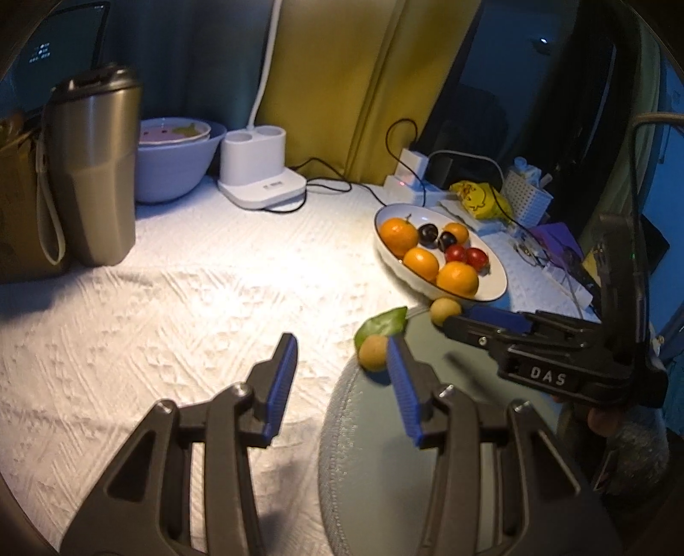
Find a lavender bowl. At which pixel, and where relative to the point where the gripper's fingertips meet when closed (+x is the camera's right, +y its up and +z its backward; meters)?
[171,171], offset (-0.172, 0.142, -0.081)

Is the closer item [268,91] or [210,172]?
[268,91]

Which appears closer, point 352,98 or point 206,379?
point 206,379

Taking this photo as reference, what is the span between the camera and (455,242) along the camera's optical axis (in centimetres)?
30.4

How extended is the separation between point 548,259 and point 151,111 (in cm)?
71.6

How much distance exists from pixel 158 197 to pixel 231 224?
0.316 ft

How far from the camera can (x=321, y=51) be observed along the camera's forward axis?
239 mm

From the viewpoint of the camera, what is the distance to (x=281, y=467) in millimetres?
111

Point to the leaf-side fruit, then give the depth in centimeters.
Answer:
[373,351], 16.2 centimeters

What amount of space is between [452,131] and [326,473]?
62.7 cm

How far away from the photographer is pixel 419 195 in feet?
1.313

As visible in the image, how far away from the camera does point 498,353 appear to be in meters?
0.136

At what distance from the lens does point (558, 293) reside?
0.344m

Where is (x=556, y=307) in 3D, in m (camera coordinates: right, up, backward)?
(0.349, -0.049, -0.311)

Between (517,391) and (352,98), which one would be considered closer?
(517,391)

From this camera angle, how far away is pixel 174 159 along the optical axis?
0.659 feet

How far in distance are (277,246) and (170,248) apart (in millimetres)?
106

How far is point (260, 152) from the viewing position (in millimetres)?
286

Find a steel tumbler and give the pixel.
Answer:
(96, 171)

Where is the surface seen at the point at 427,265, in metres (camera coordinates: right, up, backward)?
(0.084, 0.011, -0.240)
